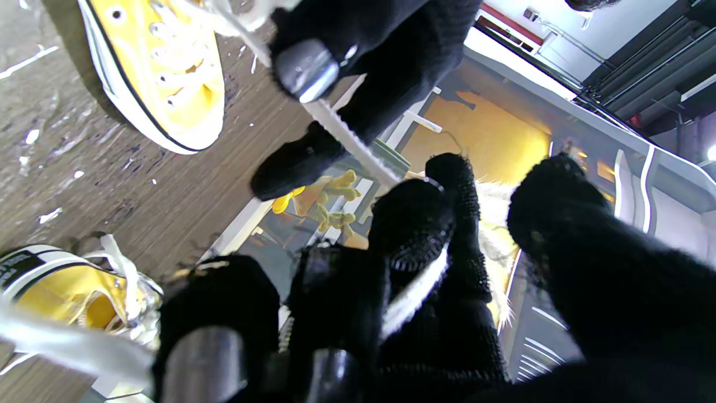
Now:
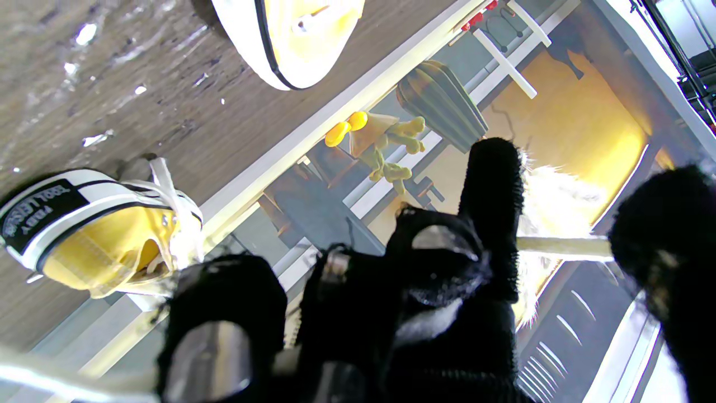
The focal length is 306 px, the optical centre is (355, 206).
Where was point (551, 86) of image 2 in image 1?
[452, 120]
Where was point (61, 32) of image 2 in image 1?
[16, 136]
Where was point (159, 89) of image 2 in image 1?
[94, 173]
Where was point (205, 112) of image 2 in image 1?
[140, 191]
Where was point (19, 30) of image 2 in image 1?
out of view
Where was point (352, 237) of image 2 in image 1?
hidden
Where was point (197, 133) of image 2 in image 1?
[139, 211]
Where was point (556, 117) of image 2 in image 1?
[465, 141]
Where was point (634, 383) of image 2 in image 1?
hidden
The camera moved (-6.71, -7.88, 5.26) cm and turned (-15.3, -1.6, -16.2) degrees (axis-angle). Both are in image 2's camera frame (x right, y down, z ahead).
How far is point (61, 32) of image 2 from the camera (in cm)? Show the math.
Match in image 1: (16, 136)
Lens distortion: too large to triangulate
Estimated depth ≈ 10.6 cm
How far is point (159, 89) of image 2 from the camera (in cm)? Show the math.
Match in image 1: (94, 173)
Lens distortion: small
Without the rotation = (94, 173) rotated by (15.3, 1.6, 16.2) degrees = (116, 10)
Disparity in y = 10 − 89 = -79 px
Pixels from centre = 10 − 206 = -196 px
Depth = (focal length × move down − pixels from centre × move ahead) ÷ disparity = (306 × (-7.88) − (-196) × 5.26) ÷ (-79) = (-2411.28 − (-1030.96)) ÷ (-79) = -1380.32 ÷ (-79) = 17.5 cm
